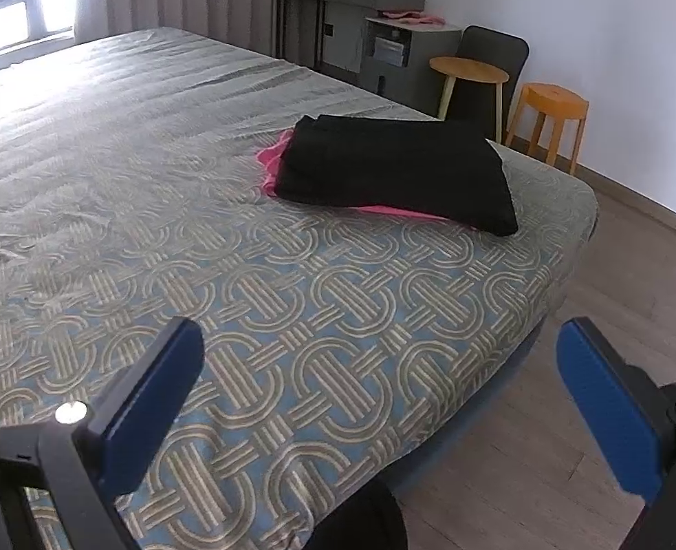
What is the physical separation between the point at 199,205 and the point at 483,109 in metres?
1.924

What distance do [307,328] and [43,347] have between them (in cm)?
26.0

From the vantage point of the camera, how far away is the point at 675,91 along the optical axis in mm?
1349

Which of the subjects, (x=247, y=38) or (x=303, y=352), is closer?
(x=303, y=352)

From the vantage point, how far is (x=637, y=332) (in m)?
1.162

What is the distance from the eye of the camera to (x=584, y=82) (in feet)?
5.604

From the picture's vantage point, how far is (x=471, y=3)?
197.2 centimetres

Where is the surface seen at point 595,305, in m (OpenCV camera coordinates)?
(0.869, 0.133, 1.266)

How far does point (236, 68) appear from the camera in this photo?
42.74 inches

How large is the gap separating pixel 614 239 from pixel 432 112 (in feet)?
4.098

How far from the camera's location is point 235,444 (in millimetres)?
284

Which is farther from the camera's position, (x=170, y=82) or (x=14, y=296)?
(x=170, y=82)

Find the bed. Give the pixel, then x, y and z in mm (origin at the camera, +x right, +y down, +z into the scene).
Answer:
[329, 292], at (-8, 17, 432)

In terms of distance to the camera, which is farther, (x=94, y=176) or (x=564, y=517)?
(x=564, y=517)

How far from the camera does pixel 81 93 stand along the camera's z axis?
92.7 centimetres

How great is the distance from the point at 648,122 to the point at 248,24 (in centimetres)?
255.8

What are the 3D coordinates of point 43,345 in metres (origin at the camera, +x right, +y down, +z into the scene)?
(-0.283, 0.078, 0.337)

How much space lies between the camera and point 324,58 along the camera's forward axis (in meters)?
3.047
